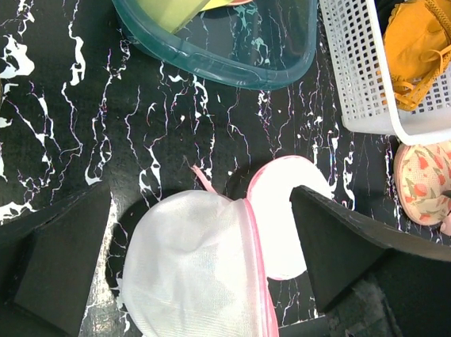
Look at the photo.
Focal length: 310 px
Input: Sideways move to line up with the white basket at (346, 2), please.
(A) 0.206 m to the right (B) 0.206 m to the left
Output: A
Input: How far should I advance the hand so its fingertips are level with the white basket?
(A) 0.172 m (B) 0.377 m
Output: B
